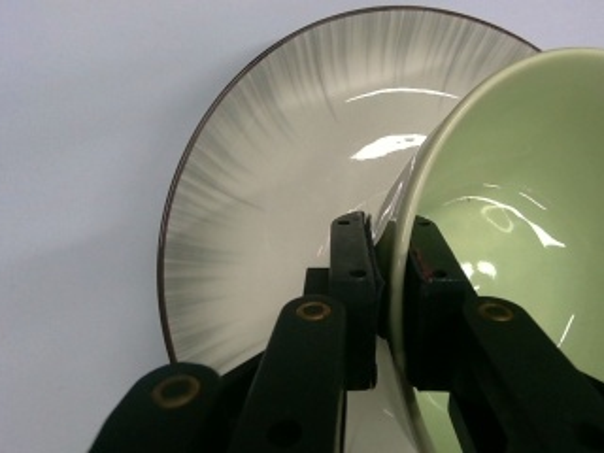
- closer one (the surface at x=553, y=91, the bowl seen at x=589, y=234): the surface at x=553, y=91
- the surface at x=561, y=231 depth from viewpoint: 178 mm
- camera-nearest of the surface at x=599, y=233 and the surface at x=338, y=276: the surface at x=338, y=276
